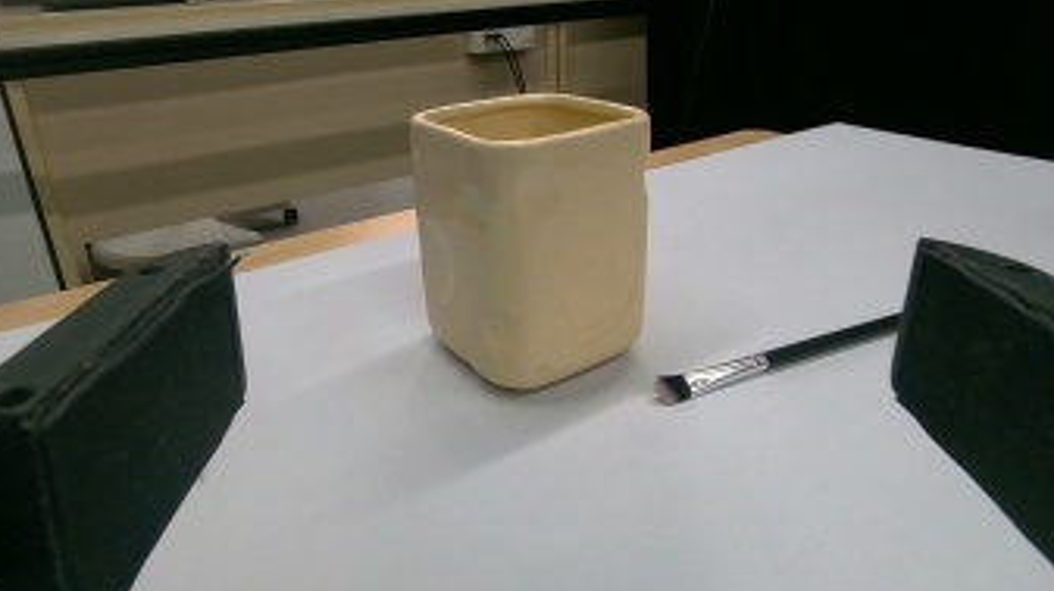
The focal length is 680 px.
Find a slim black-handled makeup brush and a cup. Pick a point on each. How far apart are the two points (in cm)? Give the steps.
Slim black-handled makeup brush: pixel (692, 386), depth ≈ 28.3 cm
Cup: pixel (530, 161), depth ≈ 24.4 cm
Difference in the image plane ≈ 11.4 cm
Depth difference = 28.3 - 24.4 = 3.9 cm
Total distance = √(difference in the image plane² + depth difference²) = √(11.4² + 3.9²) = 12.0 cm
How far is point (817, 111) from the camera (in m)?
1.567
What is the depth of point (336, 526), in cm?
22.3
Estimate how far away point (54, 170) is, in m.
1.258
